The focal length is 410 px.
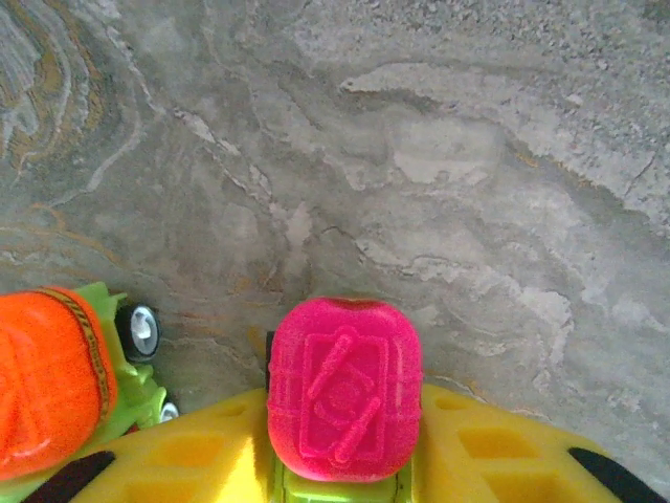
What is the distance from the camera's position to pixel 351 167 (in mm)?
93

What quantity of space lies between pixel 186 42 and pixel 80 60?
0.025 m

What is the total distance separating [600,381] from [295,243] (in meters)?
0.079

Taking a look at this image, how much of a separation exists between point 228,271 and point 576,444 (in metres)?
0.075

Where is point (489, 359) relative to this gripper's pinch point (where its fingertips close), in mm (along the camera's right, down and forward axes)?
(35, -10, 2)

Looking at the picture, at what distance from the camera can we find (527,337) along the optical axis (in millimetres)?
95

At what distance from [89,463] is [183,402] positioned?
0.123 ft

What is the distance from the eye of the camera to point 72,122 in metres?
0.094

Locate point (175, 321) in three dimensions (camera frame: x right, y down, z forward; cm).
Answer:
(-3.8, 1.6, 9.7)

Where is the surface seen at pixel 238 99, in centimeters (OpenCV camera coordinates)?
(-2.2, -3.5, 9.3)

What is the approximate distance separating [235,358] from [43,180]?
6.2cm

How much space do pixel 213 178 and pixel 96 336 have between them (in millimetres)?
41

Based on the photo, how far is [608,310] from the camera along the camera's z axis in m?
0.094

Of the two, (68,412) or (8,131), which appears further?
(8,131)

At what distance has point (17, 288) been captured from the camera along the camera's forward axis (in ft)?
0.319

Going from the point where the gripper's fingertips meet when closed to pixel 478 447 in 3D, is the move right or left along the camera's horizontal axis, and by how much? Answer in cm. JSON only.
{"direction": "right", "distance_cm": 2.4}

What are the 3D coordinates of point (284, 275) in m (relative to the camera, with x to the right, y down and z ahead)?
(-0.012, 0.005, 0.095)

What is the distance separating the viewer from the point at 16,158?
3.74 inches

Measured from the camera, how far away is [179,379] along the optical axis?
0.321ft

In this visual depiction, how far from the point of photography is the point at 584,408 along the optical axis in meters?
0.096

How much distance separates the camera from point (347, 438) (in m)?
0.064

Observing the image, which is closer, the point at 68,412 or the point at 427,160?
the point at 68,412

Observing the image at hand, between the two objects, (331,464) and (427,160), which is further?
(427,160)

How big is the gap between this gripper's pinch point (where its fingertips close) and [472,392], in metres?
0.031
